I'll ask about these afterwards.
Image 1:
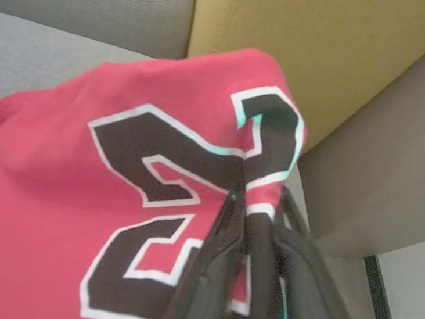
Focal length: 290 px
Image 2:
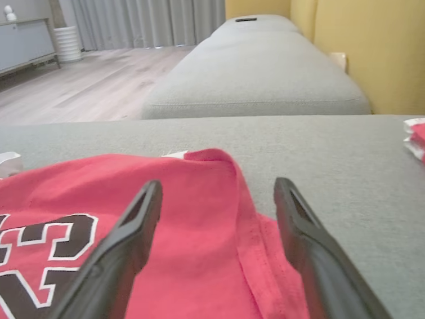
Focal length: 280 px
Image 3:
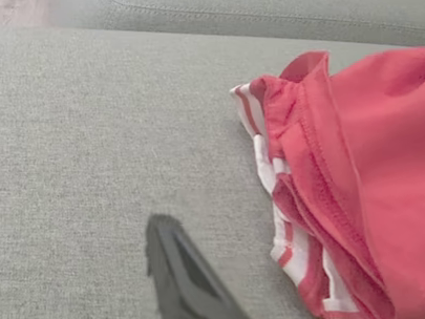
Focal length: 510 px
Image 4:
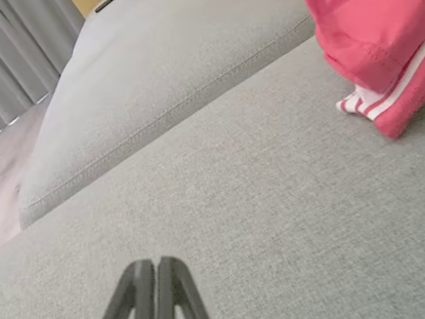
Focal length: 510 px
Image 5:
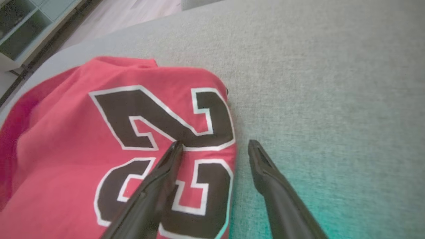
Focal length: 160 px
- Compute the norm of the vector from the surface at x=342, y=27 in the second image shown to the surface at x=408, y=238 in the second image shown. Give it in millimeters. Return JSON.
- {"result_mm": 952}
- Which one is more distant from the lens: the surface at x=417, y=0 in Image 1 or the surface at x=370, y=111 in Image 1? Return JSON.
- {"result": "surface at x=370, y=111 in Image 1"}
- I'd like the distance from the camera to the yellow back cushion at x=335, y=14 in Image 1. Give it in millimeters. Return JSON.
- {"result_mm": 318}
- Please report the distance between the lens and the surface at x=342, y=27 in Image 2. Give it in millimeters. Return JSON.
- {"result_mm": 947}
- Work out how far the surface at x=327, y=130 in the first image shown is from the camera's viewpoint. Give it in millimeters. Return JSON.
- {"result_mm": 497}
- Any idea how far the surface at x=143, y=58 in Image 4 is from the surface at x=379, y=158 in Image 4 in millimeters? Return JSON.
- {"result_mm": 650}
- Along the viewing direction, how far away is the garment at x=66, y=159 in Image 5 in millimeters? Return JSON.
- {"result_mm": 113}
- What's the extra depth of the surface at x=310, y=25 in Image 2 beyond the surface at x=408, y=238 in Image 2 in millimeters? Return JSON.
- {"result_mm": 1308}
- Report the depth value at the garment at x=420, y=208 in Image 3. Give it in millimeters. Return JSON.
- {"result_mm": 244}
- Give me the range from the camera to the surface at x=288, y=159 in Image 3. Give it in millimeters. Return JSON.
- {"result_mm": 261}
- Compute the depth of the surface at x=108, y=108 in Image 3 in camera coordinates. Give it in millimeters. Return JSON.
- {"result_mm": 327}
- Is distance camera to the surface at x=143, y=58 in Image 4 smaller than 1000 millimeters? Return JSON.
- {"result": true}
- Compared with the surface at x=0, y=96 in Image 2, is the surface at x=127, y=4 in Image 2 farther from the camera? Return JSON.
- {"result": true}
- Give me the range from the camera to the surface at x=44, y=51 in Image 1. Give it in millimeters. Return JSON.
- {"result_mm": 296}
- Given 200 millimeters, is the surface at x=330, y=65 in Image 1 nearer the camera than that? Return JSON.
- {"result": false}
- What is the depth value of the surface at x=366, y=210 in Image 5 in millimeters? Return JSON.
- {"result_mm": 81}
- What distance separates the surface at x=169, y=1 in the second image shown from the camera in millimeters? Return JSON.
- {"result_mm": 3479}
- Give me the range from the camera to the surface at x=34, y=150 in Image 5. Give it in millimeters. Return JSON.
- {"result_mm": 111}
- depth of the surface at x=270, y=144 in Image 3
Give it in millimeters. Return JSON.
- {"result_mm": 289}
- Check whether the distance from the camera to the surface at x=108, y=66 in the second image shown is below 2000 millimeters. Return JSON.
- {"result": false}
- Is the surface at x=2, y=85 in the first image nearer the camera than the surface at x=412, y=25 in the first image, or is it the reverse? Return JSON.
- {"result": "surface at x=2, y=85 in the first image"}
